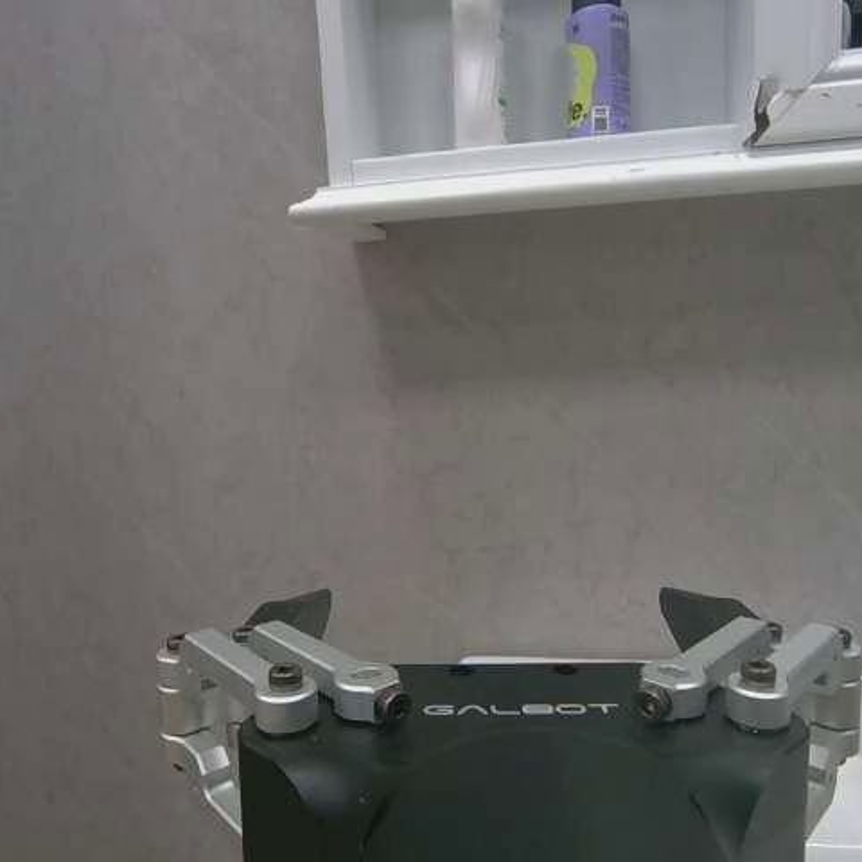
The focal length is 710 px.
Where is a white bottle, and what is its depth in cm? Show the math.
Pixel: (480, 49)
Opposite edges: (453, 73), (501, 73)
Apparent span = 501 - 453 = 48 px
Actual span ≈ 3.3 cm
Distance = focal length * actual span / apparent span = 710 * 3.3 / 48 = 48.8 cm
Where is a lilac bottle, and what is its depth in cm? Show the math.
Pixel: (588, 27)
Opposite edges: (571, 69), (629, 69)
Apparent span = 629 - 571 = 58 px
Actual span ≈ 4.0 cm
Distance = focal length * actual span / apparent span = 710 * 4.0 / 58 = 49.0 cm
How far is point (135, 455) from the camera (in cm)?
64.7
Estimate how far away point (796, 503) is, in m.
0.55
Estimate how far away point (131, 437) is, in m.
0.64
